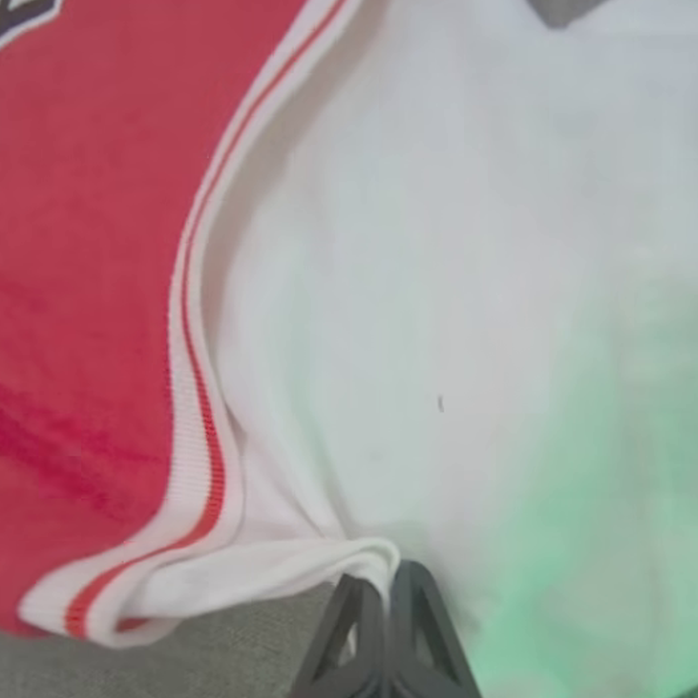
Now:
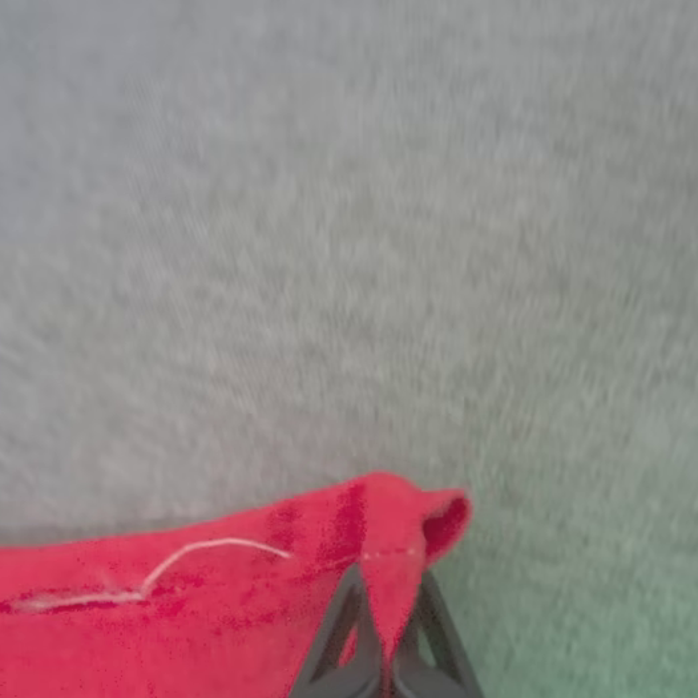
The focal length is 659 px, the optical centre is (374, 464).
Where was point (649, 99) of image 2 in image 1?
out of view
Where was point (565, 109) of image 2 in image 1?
out of view
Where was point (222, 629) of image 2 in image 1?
out of view
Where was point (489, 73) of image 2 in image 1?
out of view
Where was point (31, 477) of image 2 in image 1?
out of view
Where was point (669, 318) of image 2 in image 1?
out of view
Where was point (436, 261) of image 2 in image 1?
out of view
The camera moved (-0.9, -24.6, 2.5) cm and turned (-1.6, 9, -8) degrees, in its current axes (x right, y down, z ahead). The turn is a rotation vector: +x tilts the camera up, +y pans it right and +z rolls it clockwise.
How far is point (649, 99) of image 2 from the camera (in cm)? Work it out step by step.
Match in image 1: out of view, so can't triangulate
Estimated depth: about 14.1 cm
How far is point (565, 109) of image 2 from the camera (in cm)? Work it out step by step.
Match in image 1: out of view, so can't triangulate
Estimated depth: about 14.2 cm
